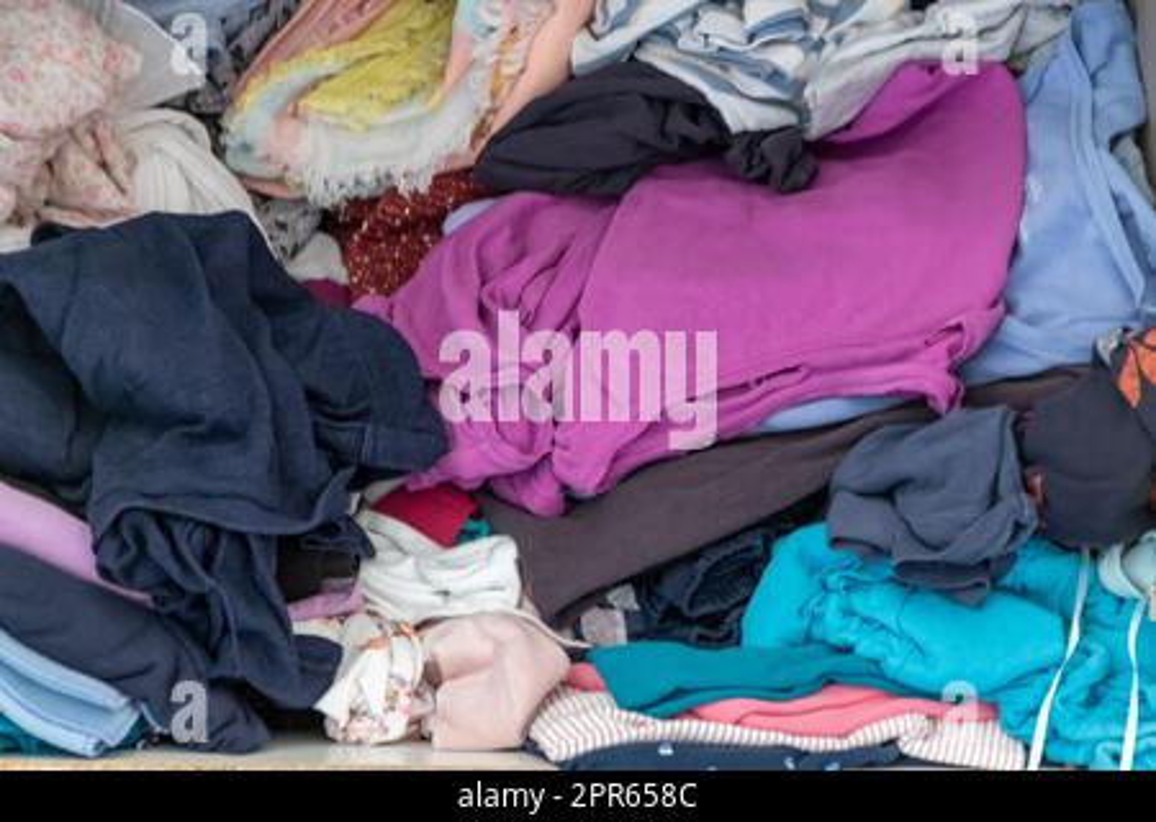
Using depth, how far is the white drawstring cord at (1059, 674) from the dark blue folded fabric at (728, 759)? Answer in cm. Answer in JSON. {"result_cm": 19}
please estimate depth for the pink garment at (725, 291)
Answer in cm. Answer in JSON. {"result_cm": 159}
How much distance lies between the black folded fabric at (630, 137) and the turquoise garment at (723, 674), point to point? Answer in cm. Answer in JSON. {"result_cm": 34}
Say the depth of the white drawstring cord at (1059, 674). Answer in cm. Answer in JSON. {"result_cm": 148}
